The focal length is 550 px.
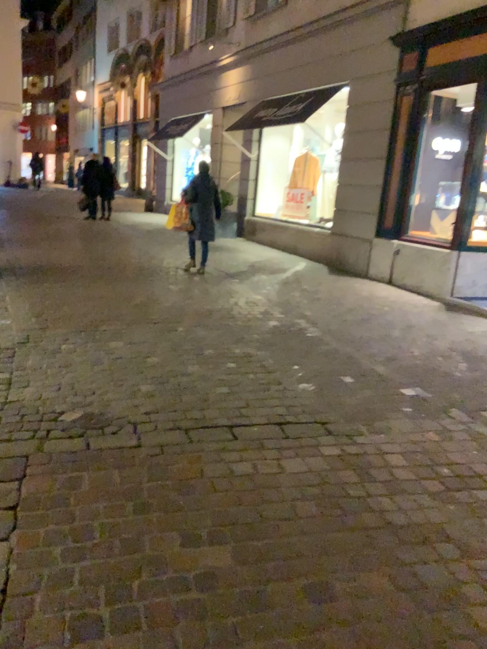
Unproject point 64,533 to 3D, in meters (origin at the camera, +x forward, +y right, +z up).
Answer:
(2.00, -0.65, -0.76)

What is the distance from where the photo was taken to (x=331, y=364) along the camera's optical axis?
13.5 feet

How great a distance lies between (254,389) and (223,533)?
1493 millimetres

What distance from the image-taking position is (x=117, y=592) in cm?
175

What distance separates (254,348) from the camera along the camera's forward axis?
4293 millimetres

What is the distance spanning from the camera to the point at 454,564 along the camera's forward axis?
2.03m

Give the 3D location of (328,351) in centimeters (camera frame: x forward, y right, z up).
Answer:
(442, 69, -22)

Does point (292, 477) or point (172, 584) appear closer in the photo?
point (172, 584)

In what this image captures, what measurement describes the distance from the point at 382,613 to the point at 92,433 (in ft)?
5.29

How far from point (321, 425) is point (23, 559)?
1.71 meters

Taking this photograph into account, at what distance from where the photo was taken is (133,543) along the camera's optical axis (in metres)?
1.98

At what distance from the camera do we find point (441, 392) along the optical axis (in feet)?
12.5

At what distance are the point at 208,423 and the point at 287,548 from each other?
108 centimetres

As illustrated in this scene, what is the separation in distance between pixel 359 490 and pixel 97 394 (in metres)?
1.61

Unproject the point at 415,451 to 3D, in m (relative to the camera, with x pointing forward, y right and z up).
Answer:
(2.89, 0.91, -0.67)

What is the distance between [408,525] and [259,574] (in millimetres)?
710

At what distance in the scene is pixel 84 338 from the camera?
4177 mm

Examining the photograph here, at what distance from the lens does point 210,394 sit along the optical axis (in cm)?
337

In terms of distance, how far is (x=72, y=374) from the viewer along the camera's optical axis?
350 cm
